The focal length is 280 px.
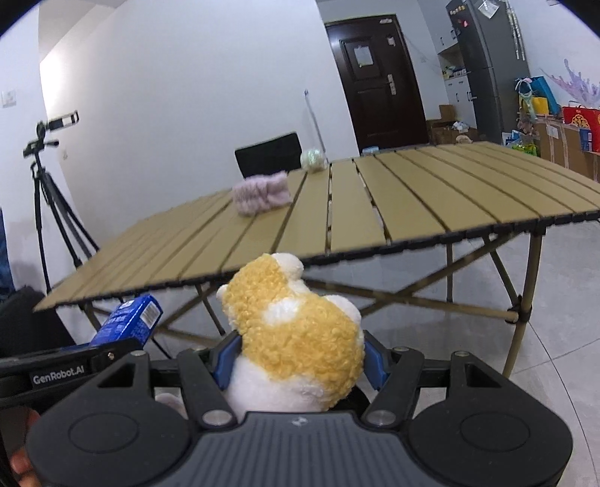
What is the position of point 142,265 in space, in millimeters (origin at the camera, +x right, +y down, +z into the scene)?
(-260, -9, 402)

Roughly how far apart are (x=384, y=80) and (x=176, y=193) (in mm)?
3308

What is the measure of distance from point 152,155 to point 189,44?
37.97 inches

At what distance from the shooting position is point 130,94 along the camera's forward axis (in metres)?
1.627

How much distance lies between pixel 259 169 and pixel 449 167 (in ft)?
3.881

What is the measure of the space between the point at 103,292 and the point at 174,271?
0.491 ft

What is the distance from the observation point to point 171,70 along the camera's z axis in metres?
1.535

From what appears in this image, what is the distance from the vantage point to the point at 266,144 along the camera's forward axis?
138.3 cm

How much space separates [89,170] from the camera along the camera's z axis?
2.007 m

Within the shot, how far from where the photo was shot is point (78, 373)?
0.401ft

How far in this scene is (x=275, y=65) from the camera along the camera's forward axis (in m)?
1.510

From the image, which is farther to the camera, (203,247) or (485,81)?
(485,81)

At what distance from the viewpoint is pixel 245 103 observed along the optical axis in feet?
5.477

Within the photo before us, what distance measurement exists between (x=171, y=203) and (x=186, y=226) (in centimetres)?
186.1

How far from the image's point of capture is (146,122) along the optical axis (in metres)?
1.762

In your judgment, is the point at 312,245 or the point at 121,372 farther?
the point at 312,245

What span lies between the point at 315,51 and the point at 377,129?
2.519 meters

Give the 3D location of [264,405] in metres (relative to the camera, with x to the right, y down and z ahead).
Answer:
(-0.015, 0.054, 0.102)

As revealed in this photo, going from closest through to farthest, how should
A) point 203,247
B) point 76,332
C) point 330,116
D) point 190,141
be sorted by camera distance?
point 203,247 → point 76,332 → point 330,116 → point 190,141

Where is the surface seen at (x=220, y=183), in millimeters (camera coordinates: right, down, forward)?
(-620, -671, 1995)

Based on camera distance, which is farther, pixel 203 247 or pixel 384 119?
pixel 384 119

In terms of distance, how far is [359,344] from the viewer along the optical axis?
0.115m

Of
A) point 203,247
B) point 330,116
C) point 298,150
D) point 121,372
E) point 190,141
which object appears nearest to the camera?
point 121,372
